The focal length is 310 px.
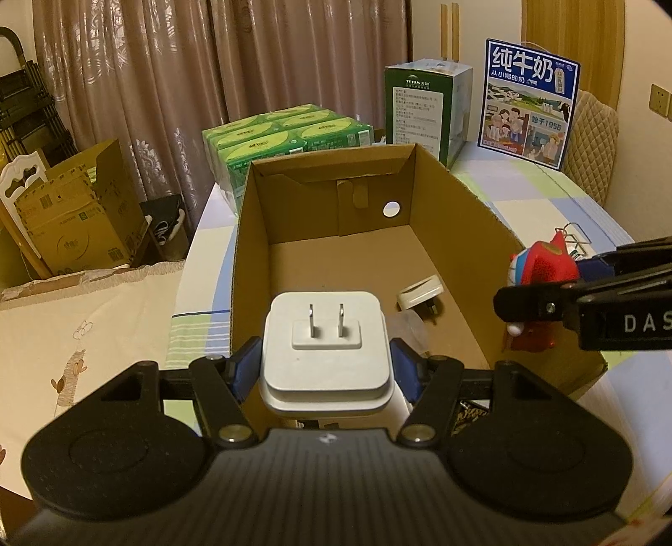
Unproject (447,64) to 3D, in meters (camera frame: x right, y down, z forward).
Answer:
(0.262, -0.440, 0.549)

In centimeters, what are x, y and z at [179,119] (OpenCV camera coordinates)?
(-73.2, -71.9, 129.3)

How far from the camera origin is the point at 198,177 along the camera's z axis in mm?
1513

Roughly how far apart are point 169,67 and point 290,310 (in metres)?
1.525

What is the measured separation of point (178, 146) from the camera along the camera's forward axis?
138.8 cm

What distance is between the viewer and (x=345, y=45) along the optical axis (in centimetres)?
116.5

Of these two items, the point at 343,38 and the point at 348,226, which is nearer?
the point at 348,226

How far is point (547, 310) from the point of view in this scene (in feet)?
0.400

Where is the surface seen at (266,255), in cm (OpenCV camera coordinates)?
(-7.7, -1.3, 38.3)

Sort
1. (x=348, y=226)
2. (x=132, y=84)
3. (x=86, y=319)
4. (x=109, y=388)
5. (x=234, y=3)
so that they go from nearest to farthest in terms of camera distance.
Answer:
(x=109, y=388), (x=348, y=226), (x=86, y=319), (x=234, y=3), (x=132, y=84)

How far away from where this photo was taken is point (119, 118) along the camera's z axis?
1.206 metres

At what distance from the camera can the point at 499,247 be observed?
0.240 m

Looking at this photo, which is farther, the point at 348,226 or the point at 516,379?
the point at 348,226

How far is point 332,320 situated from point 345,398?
36 mm

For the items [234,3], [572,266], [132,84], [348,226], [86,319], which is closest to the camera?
[572,266]

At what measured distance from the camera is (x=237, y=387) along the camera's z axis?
0.332 feet

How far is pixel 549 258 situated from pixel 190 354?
0.335 m

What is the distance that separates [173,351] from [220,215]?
0.268m

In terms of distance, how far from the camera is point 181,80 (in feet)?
3.827

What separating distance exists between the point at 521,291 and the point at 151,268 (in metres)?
0.959

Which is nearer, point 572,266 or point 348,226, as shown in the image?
point 572,266

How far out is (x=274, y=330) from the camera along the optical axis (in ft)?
0.461

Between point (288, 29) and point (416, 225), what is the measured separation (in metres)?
1.272
